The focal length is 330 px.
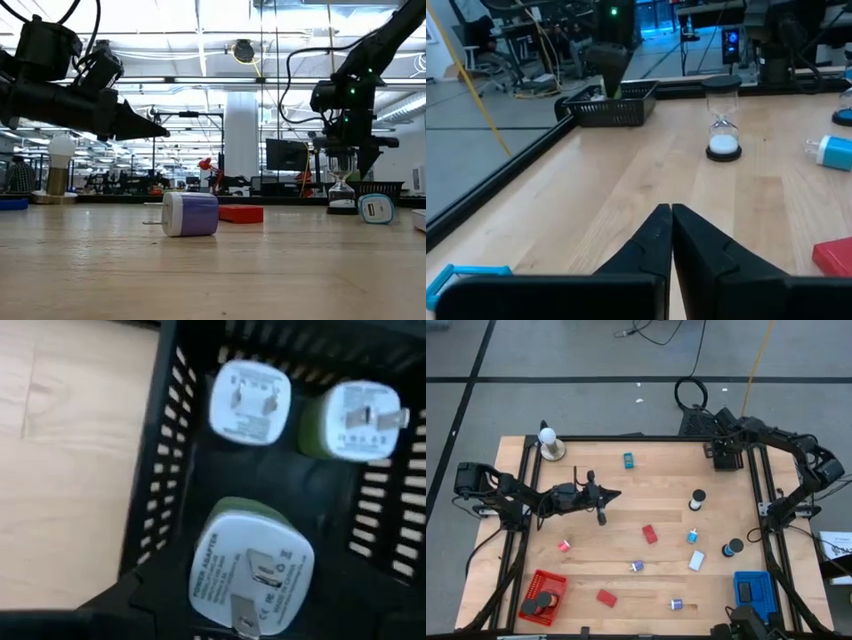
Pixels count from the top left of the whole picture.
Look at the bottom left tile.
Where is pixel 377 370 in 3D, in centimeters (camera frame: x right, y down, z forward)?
(6.9, -4.6, 13.8)

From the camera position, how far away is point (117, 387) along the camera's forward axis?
159mm

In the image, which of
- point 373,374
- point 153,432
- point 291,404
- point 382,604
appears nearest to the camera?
point 382,604

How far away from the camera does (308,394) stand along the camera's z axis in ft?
0.531

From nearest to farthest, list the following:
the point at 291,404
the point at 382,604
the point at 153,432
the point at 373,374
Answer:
the point at 382,604 → the point at 153,432 → the point at 373,374 → the point at 291,404

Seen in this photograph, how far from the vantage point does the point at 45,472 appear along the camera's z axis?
0.160 metres

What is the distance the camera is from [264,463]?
0.164 metres

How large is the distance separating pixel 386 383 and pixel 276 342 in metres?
0.054

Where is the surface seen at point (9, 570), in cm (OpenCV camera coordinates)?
(-10.4, 4.7, 16.2)

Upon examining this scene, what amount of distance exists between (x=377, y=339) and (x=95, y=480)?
136 millimetres

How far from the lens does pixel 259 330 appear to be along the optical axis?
0.414 ft

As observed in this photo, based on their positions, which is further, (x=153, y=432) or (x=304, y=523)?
(x=304, y=523)

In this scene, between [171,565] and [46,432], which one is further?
[46,432]

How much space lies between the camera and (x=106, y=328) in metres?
0.157

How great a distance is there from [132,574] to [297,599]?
42 millimetres

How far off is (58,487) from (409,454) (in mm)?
162

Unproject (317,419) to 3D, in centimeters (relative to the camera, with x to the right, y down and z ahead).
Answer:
(4.4, -2.5, 13.5)

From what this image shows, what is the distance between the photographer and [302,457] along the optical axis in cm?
16.4

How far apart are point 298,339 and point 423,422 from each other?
6.1 cm

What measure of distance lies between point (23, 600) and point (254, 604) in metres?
0.140

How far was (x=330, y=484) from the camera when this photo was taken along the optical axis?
0.543 ft

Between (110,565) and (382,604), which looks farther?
(110,565)

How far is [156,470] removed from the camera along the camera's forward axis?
0.117m
